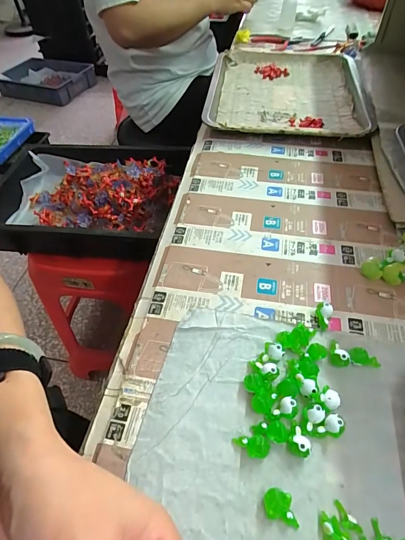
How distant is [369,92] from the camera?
566 mm

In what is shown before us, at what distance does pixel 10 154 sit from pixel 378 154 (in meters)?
2.129

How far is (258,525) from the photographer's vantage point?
22.4 cm

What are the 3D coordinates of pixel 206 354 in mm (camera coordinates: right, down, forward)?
(4, 75, 302)

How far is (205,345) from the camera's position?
30.7 centimetres

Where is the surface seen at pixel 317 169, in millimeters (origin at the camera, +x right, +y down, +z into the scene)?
(160, -139, 472)

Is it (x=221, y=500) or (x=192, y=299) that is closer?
(x=221, y=500)

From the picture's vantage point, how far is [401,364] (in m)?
0.289

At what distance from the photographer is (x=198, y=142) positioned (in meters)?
0.533

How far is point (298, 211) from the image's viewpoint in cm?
41.9

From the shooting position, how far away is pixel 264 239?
1.275 ft

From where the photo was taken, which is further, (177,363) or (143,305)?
(143,305)

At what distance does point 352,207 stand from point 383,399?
238 mm

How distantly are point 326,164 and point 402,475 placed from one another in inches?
15.00

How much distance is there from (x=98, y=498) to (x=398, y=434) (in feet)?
0.734

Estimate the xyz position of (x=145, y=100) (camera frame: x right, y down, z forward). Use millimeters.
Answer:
(-166, -496, 991)

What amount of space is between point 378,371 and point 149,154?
2.368 ft

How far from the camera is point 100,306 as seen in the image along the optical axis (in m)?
1.284

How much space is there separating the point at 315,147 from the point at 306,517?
0.454 meters

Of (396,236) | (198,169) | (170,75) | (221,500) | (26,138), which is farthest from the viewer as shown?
(26,138)

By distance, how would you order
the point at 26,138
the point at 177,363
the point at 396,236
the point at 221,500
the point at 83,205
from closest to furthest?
the point at 221,500 < the point at 177,363 < the point at 396,236 < the point at 83,205 < the point at 26,138

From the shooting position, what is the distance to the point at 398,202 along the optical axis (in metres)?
0.404
